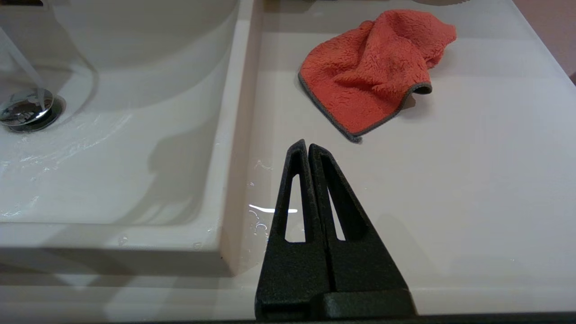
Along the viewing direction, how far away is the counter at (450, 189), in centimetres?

26.5

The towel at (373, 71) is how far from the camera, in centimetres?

30.6

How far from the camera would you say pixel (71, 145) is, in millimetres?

341

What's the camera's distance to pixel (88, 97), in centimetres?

38.6

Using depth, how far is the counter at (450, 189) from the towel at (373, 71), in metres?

0.141

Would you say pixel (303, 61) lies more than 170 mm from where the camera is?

yes

